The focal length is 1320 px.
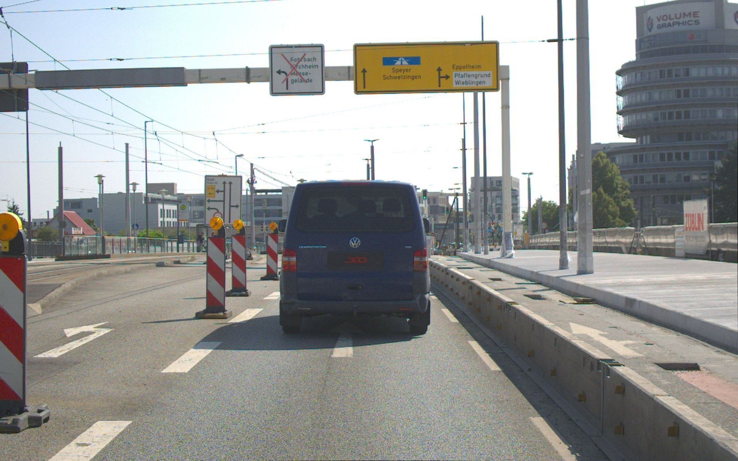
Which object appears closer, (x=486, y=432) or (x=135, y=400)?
(x=486, y=432)

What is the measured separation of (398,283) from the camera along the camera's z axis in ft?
50.5

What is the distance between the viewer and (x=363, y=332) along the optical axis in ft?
55.2

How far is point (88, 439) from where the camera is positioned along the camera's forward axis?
8848 millimetres

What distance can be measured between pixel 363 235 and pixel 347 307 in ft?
2.84

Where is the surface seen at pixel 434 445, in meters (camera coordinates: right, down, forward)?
(0.45, 1.44, 8.70)

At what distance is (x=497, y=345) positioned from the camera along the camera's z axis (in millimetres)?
15309

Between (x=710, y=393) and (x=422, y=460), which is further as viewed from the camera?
(x=710, y=393)

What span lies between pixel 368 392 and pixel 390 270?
4.25m

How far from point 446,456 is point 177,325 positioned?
10.0 metres

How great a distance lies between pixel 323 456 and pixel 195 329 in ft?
30.0

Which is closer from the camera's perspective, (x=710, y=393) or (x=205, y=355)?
(x=710, y=393)

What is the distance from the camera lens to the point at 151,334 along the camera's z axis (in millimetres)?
16442

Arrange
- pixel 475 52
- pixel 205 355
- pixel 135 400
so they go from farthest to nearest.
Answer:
pixel 475 52 > pixel 205 355 > pixel 135 400

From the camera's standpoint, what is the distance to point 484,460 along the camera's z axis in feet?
26.7

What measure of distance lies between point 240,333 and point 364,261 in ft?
7.17

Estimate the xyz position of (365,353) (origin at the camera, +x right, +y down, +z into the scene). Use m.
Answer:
(-0.01, 1.37, 14.21)

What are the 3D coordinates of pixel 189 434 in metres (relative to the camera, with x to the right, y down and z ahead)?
(-1.22, 1.43, 9.09)

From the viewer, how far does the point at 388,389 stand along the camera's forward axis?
1137 cm

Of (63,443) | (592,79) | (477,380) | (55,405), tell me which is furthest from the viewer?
(592,79)

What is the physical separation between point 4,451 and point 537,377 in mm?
5324

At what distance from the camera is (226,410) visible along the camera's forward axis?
10340 millimetres

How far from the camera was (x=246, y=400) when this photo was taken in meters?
10.7
